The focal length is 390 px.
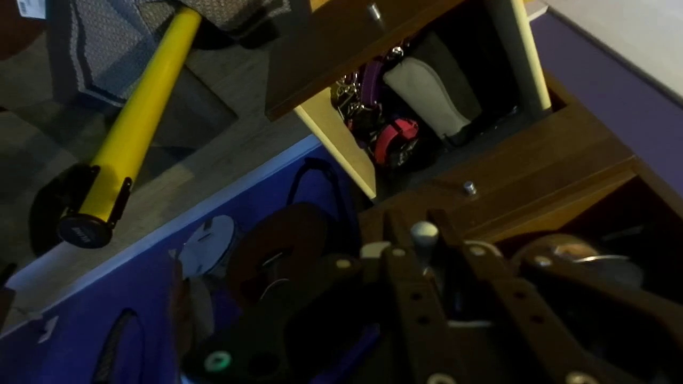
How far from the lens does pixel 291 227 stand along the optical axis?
1.118 m

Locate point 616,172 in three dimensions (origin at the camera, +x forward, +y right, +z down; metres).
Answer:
(0.464, 0.324, -0.026)

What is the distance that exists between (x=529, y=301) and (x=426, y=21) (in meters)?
0.407

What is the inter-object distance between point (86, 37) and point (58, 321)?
62.51 inches

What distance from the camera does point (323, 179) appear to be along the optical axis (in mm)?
1369

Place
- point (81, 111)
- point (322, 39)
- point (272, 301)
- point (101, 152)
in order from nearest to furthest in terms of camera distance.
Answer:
point (272, 301) → point (322, 39) → point (101, 152) → point (81, 111)

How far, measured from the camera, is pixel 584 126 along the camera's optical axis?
0.509 m

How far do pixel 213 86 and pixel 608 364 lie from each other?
1569mm

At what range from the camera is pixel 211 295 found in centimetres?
129.5

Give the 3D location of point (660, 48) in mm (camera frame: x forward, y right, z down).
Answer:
(991, 802, -369)

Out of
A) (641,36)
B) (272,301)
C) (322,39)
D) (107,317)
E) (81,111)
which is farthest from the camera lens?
(107,317)

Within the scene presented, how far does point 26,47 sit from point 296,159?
0.985 metres

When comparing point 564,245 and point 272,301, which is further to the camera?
point 564,245

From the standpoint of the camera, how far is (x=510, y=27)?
51.4cm

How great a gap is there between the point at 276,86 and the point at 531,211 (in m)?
0.368

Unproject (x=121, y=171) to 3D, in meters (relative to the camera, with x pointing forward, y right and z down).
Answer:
(0.580, -0.328, -0.034)

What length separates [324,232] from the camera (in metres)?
1.031

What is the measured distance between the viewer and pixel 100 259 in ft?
6.797

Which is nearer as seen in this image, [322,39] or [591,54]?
[322,39]

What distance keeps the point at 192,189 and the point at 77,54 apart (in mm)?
722

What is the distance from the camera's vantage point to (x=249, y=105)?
61.57 inches

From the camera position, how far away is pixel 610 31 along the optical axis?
3.693 feet

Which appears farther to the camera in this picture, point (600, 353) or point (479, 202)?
point (479, 202)
